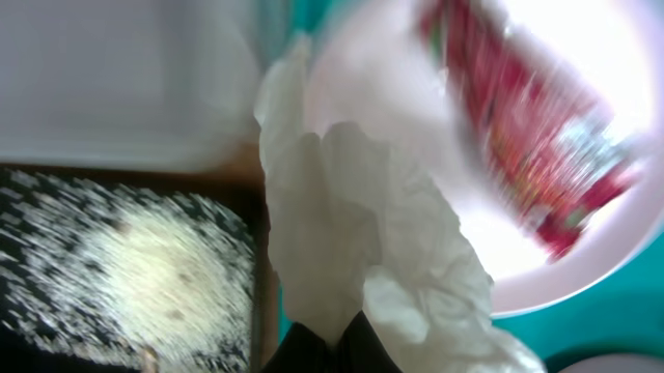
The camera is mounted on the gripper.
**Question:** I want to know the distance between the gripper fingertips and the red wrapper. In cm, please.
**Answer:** ~13.9 centimetres

